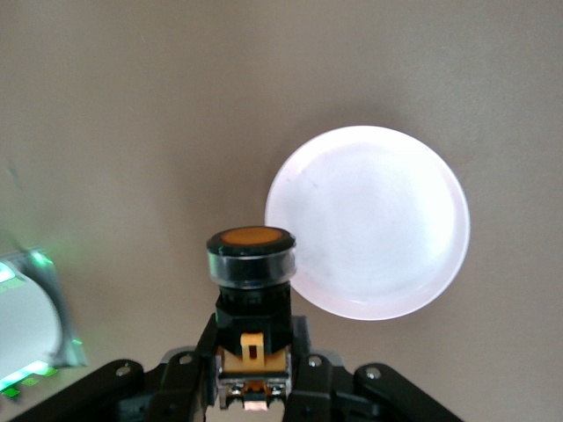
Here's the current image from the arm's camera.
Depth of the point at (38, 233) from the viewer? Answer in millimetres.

499

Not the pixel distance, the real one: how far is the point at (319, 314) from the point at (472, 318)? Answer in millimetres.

147

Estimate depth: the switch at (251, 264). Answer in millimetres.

123

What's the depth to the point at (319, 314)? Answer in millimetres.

366

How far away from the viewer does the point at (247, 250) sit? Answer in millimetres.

124

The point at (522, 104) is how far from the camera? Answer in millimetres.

271

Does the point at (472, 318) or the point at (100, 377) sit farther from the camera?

point at (472, 318)

